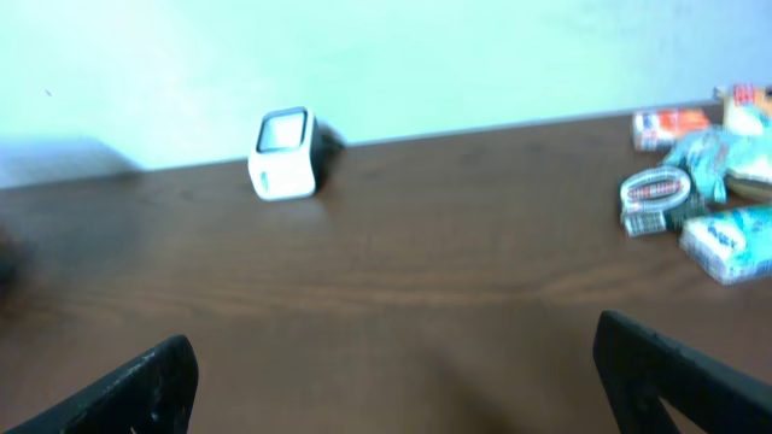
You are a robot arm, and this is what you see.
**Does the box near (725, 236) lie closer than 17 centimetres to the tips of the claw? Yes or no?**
no

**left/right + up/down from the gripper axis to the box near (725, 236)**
27.8 centimetres to the right / 7.6 centimetres down

